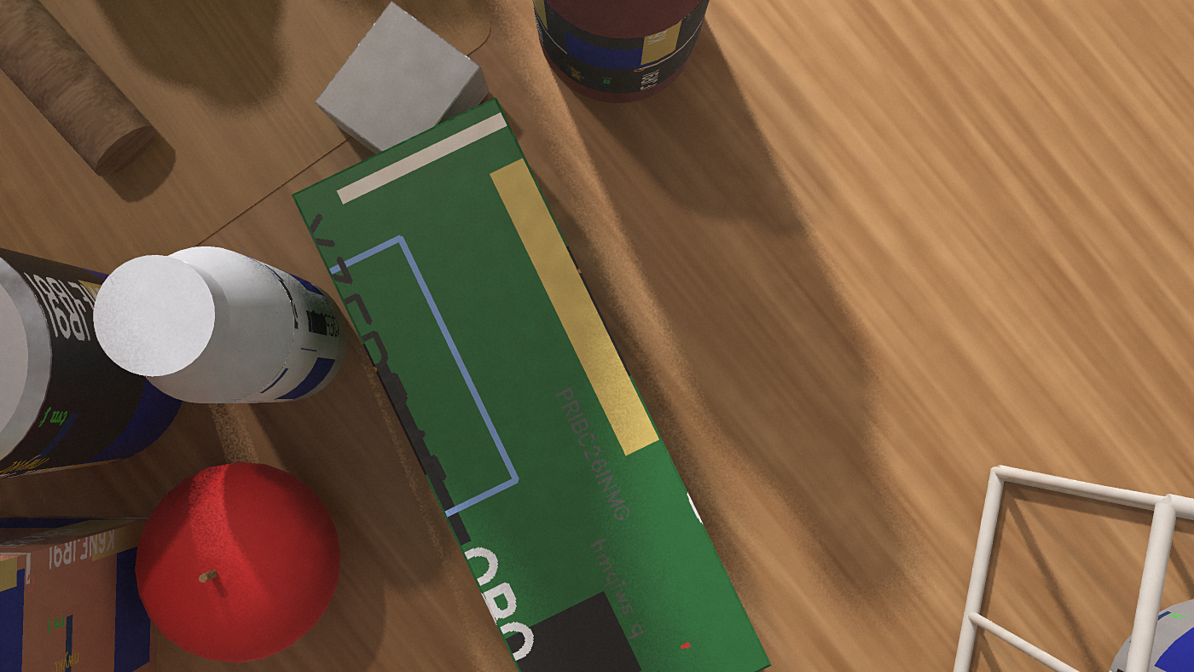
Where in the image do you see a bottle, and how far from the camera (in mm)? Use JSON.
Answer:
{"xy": [220, 327], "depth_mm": 323}

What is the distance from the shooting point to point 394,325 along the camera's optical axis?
1.247 feet

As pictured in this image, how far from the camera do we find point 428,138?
1.256 ft

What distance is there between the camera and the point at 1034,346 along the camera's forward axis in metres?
0.452

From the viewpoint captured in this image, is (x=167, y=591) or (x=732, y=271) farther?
(x=732, y=271)

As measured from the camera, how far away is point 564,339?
1.247ft

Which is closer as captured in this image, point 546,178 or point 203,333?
point 203,333

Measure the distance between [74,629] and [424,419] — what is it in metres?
0.118

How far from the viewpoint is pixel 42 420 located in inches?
13.26

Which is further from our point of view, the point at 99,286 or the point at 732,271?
the point at 732,271

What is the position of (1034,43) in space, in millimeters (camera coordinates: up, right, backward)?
(104, 155, -457)

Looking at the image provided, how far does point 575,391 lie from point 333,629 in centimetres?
13.8

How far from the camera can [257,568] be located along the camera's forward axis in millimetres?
392

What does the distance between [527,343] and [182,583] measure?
0.128 metres

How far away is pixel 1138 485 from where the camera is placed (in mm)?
450

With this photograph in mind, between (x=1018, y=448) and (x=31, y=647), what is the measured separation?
0.320m

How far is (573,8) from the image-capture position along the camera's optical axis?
14.15 inches

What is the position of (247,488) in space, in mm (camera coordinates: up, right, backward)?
(-47, -109, -402)
